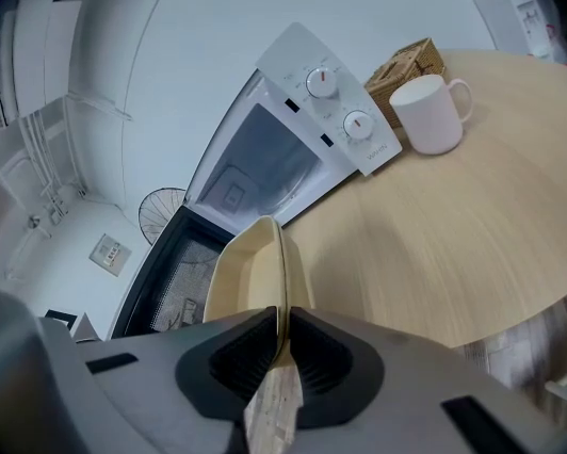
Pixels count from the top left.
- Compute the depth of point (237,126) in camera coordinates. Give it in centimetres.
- 25.9 centimetres
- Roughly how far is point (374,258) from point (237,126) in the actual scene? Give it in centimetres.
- 31.3 centimetres
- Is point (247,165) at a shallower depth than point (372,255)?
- No
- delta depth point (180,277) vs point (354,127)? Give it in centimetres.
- 12.0 centimetres
